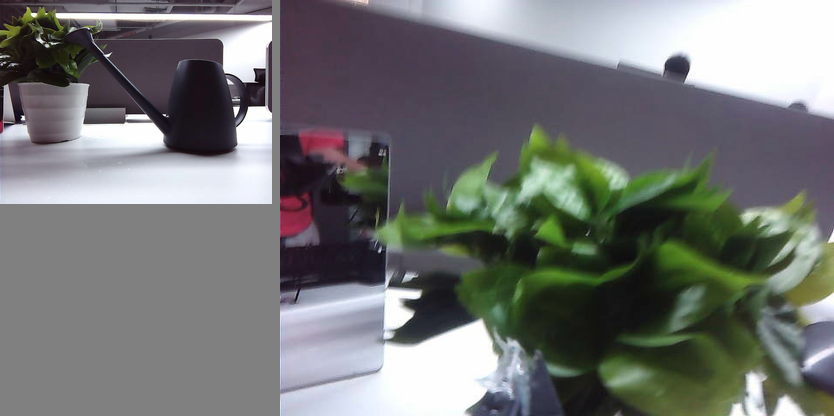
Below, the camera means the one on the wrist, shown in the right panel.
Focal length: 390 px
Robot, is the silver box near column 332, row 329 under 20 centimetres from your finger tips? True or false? false
